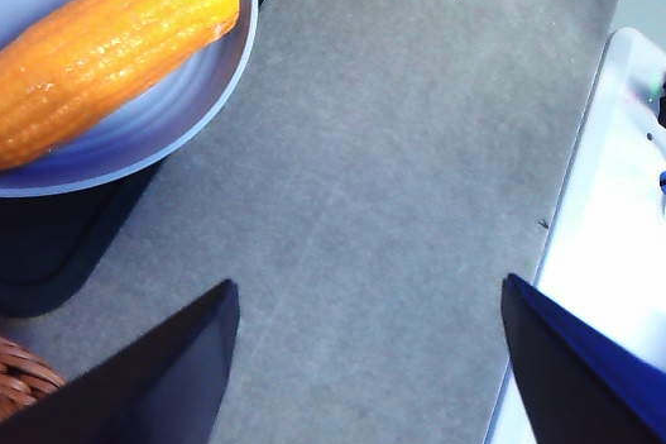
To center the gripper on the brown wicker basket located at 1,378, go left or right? left
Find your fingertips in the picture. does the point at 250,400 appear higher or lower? lower
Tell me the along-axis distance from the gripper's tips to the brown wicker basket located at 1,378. approximately 4.2 cm
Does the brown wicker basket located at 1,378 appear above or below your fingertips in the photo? below
